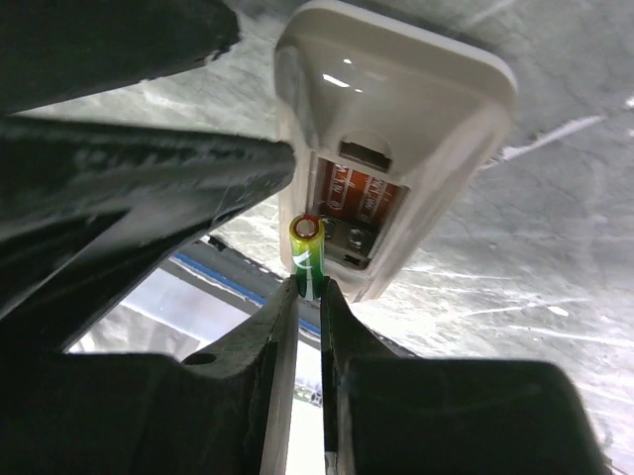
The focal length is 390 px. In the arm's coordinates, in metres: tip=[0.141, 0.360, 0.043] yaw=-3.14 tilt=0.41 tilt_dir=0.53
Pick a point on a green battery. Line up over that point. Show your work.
Green battery: at (307, 228)
Where the gripper would land: (335, 225)
Gap right in the image ≈ 0.001 m
Gap up in the image ≈ 0.047 m
Image right, in the arm's axes = (cos(yaw), sin(yaw)) = (cos(-3.14), sin(-3.14)) = (-1.000, -0.002)
Image up, in the arm's axes = (-sin(yaw), cos(yaw)) = (0.002, -1.000)
Move = gap right × image right + gap up × image up = 0.001 × (-1.000, -0.002) + 0.047 × (0.002, -1.000) = (-0.001, -0.047) m
New position = tip + move = (0.141, 0.360) + (-0.001, -0.047) = (0.140, 0.313) m
Length of the move = √((-0.001)² + (-0.047)²) = 0.047 m
Lined up to begin with (within 0.02 m)? 0.047 ≥ 0.02, so no
